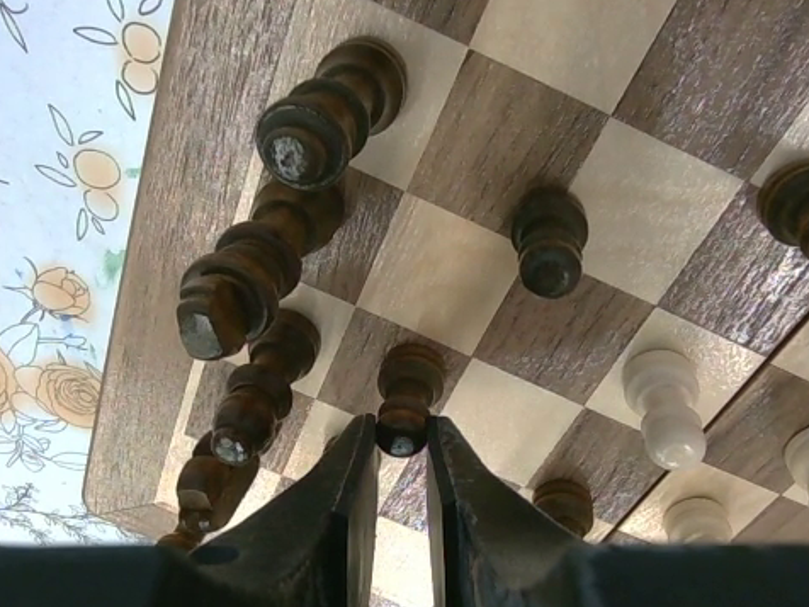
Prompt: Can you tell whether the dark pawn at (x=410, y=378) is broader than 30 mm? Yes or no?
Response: No.

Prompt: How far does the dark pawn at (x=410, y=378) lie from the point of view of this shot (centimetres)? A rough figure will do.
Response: It's about 16 cm away.

